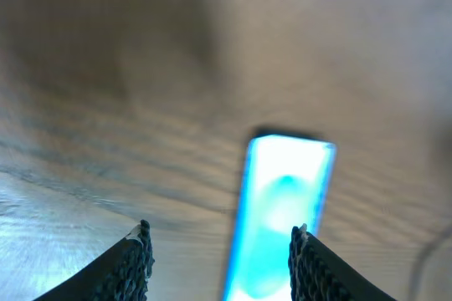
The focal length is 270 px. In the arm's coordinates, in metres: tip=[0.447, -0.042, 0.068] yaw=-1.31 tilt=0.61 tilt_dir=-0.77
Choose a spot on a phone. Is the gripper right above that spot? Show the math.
Phone: at (290, 158)
Going straight down, the gripper lands at: (152, 188)
Error right in the picture ≈ 0.101 m
Error up in the picture ≈ 0.011 m
Picture right, in the arm's axes = (cos(yaw), sin(yaw)) = (cos(-1.31), sin(-1.31)) = (0.258, -0.966)
Picture up, in the arm's axes = (-sin(yaw), cos(yaw)) = (0.966, 0.258)
Move = error right · picture right + error up · picture up = 0.101 · (0.258, -0.966) + 0.011 · (0.966, 0.258) = (0.037, -0.095) m
Goal = tip + move = (0.447, -0.042) + (0.037, -0.095) = (0.484, -0.137) m
Distance to move = √(0.037² + (-0.095)²) = 0.102 m
Lined up (within 0.02 m)? 0.102 ≥ 0.02, so no
